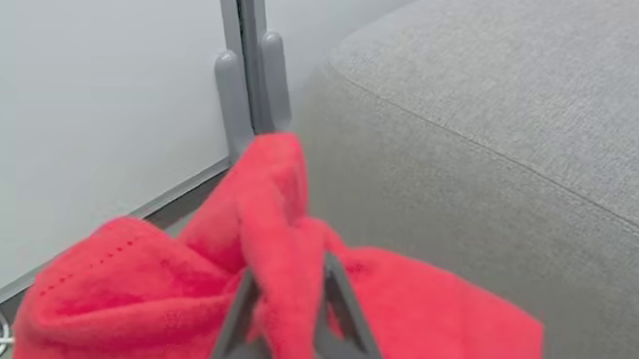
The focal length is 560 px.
In the actual world, the spot at (x=422, y=127) is how far from the spot at (x=405, y=192)? Say it as you would aloud.
Fifty-five millimetres.

How far is the spot at (x=617, y=298) to the spot at (x=92, y=151)? Say it as you would aloud.
Five hundred eighty-three millimetres.

Tell me how far into the scene the spot at (x=405, y=192) sits, measured from the camera. Say it as you would aloud.
Four hundred sixty-five millimetres.

What is the depth value of the spot at (x=149, y=47)? Say it as you would aloud.
Six hundred eighty-one millimetres.

Estimate depth: the spot at (x=490, y=240). Say it as you would aloud.
Four hundred twelve millimetres.

Quick one: depth of the spot at (x=617, y=298)? Say it as you would aloud.
Three hundred fifty millimetres.

Estimate depth: the spot at (x=92, y=151). Say it as you would aloud.
Six hundred eighty-two millimetres.

